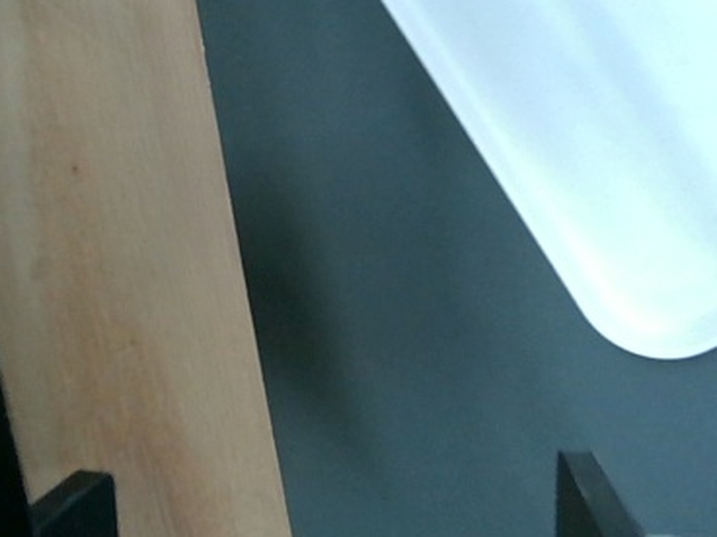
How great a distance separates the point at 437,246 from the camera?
0.353 metres

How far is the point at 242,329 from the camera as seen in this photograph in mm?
209

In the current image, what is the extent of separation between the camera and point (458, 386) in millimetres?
367

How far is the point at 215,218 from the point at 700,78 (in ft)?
0.638

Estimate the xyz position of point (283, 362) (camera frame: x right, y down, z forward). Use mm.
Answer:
(-41, 51, 419)

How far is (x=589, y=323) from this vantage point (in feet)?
1.073

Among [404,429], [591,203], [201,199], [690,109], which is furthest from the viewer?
[404,429]

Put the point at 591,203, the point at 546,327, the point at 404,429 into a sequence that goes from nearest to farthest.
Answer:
1. the point at 591,203
2. the point at 546,327
3. the point at 404,429

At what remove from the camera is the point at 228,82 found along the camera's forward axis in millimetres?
388

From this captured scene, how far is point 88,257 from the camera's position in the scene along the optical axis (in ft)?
0.554

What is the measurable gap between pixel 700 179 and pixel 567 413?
0.396 ft

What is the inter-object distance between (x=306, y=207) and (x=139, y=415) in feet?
0.718

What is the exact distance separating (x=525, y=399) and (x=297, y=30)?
207 millimetres

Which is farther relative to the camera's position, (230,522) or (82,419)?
(230,522)

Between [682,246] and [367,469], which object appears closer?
[682,246]

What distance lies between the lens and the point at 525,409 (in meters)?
0.353

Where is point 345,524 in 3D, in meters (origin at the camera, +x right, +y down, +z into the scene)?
(-0.007, 0.141, 0.426)

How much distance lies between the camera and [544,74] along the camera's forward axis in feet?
1.004

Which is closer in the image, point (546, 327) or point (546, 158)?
point (546, 158)

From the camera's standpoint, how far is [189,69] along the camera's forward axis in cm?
20.0

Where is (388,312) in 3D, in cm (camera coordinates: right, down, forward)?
(1.5, 2.1, 37.6)

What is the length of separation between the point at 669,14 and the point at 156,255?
21.4 cm

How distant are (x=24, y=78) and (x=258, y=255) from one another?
253 mm
